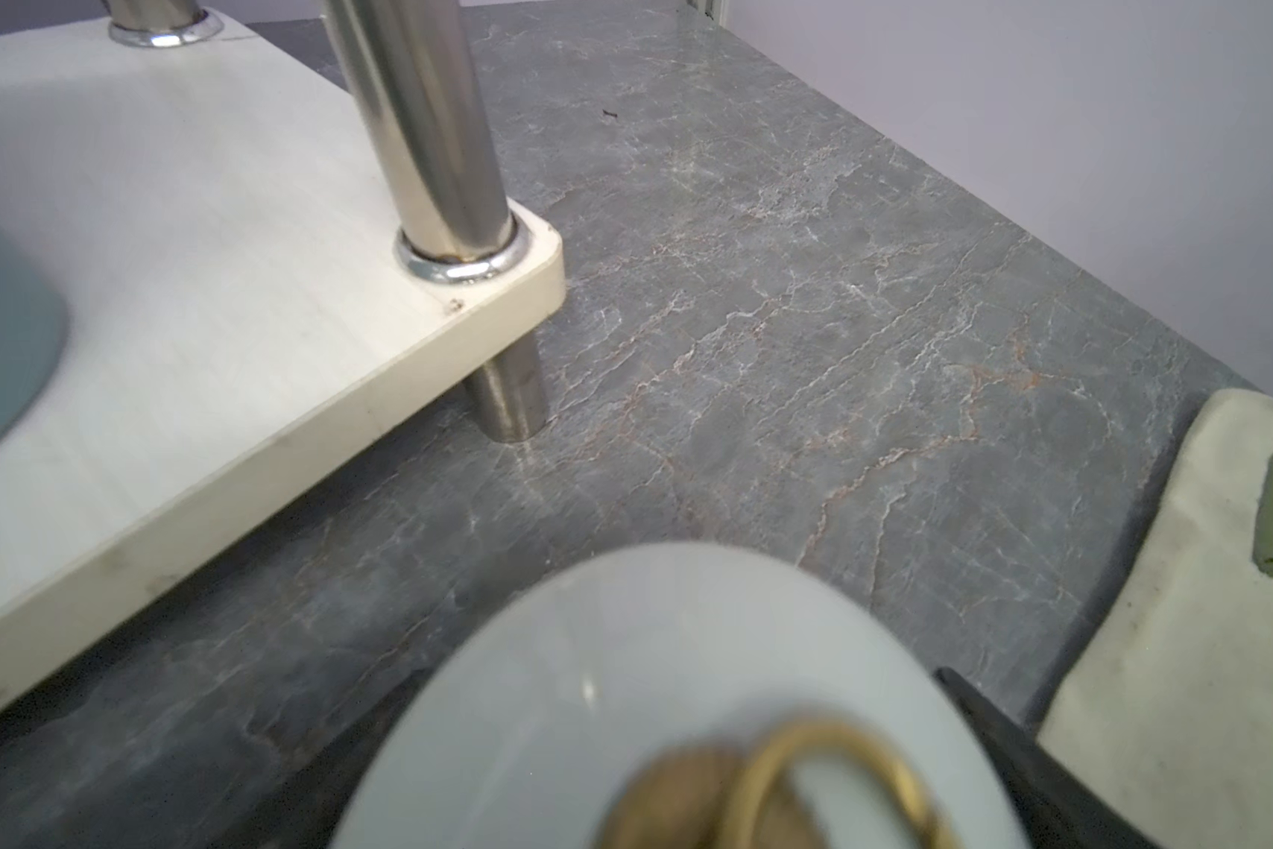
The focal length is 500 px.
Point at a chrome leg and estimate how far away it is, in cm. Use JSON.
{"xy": [503, 387], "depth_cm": 14.9}
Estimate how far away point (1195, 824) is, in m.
0.121
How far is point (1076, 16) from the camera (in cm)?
27.5
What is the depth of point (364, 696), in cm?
12.3
